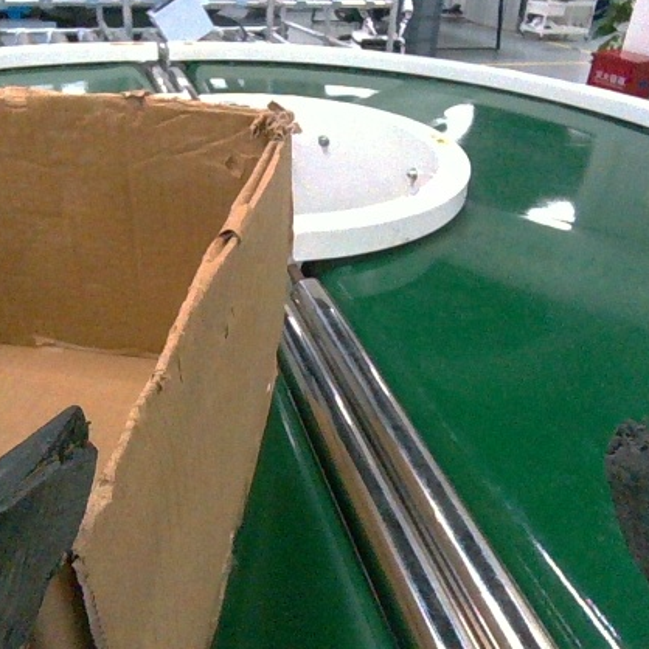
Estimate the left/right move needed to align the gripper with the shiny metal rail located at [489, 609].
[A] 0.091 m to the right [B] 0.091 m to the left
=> [A] 0.091 m to the right
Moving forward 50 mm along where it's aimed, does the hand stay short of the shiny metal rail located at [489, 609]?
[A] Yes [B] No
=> [A] Yes
